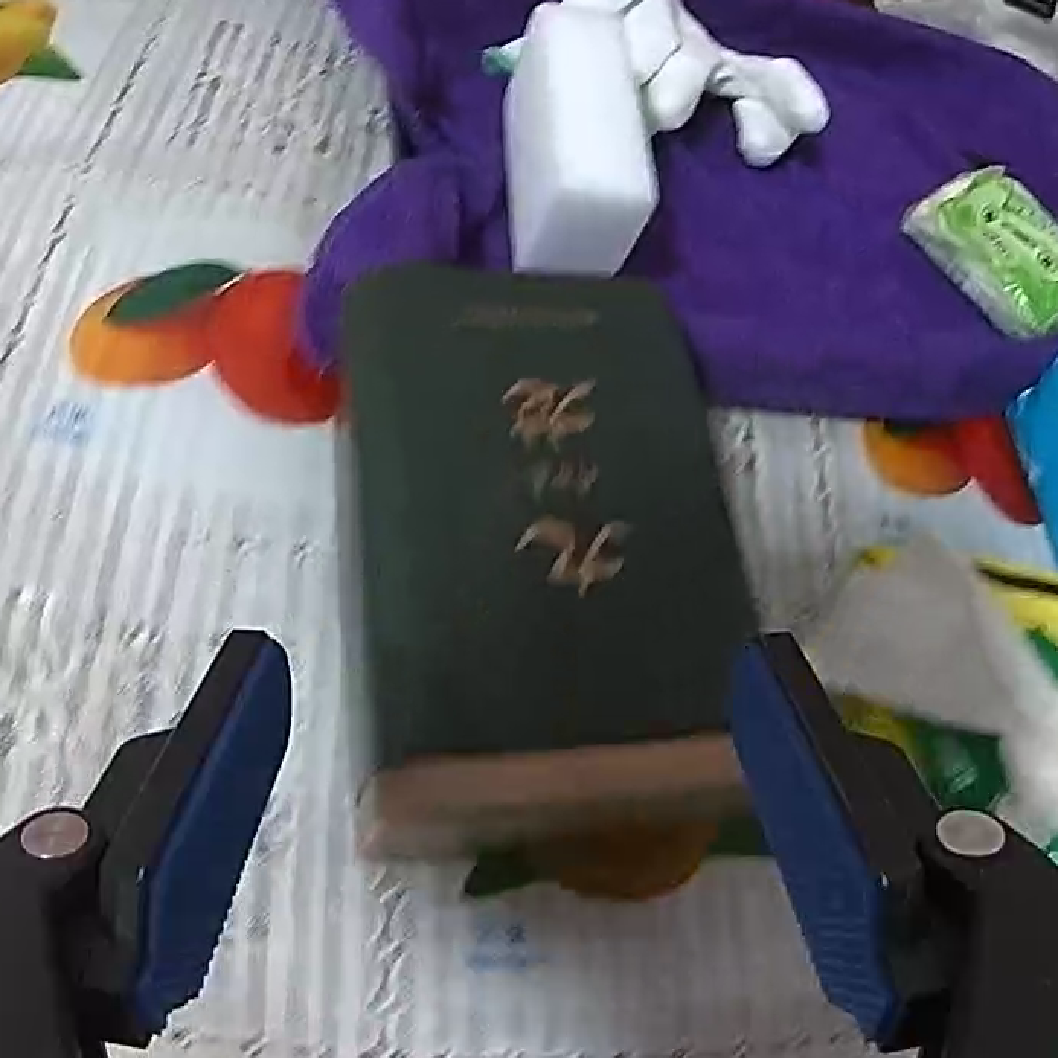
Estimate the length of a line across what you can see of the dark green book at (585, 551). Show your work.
Real span ≈ 7.6 cm
Edges: (351, 564), (735, 543)
Span in pixels = √((735 − 351)² + (564 − 543)²) = 385 px
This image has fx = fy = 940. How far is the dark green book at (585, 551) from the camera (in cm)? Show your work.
Distance from the camera = focal length × real span / span in pixels = 940 × 7.6 / 385 = 18.6 cm
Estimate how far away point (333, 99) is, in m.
0.327
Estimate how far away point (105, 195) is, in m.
0.278
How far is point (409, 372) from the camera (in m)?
0.191
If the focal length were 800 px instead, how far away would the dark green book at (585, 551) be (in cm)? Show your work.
Distance from the camera = focal length × real span / span in pixels = 800 × 7.6 / 385 = 15.8 cm
